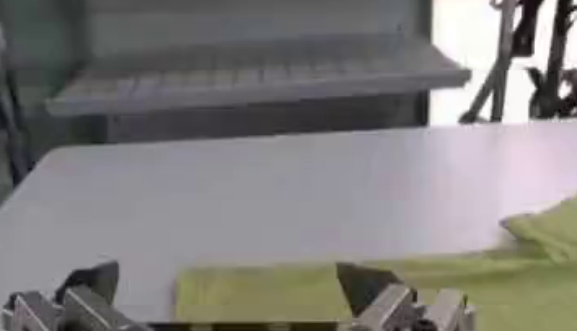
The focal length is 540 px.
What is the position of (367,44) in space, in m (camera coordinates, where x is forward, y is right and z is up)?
(1.366, 0.188, 0.298)

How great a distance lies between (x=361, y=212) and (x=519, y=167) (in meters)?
0.195

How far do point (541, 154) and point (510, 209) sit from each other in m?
0.139

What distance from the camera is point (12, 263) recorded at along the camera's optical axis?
0.473m

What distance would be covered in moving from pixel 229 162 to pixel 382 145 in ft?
0.619

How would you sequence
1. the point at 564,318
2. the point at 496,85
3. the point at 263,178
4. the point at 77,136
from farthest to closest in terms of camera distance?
the point at 77,136, the point at 496,85, the point at 263,178, the point at 564,318

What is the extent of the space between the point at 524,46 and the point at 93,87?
1.046m

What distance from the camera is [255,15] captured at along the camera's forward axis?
1.422 metres

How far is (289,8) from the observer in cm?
142.1

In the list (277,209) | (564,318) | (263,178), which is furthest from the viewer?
(263,178)

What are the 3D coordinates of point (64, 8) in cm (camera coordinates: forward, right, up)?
(128.4, -56.9, 39.9)

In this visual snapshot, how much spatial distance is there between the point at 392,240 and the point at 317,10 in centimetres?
104.3

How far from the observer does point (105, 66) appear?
1343 mm

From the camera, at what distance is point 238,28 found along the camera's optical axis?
4.698 feet

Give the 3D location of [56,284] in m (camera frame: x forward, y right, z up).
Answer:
(0.445, -0.201, -0.104)

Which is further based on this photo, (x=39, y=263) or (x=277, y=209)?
(x=277, y=209)

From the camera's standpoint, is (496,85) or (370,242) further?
(496,85)

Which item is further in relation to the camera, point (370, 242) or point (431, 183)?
point (431, 183)

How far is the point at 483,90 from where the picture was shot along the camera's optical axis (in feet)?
5.013

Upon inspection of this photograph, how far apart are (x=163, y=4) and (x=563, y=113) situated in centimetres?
98.0

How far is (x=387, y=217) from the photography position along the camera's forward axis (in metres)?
0.534

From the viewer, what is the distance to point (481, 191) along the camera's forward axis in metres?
0.576

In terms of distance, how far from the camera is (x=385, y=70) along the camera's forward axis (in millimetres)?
1190
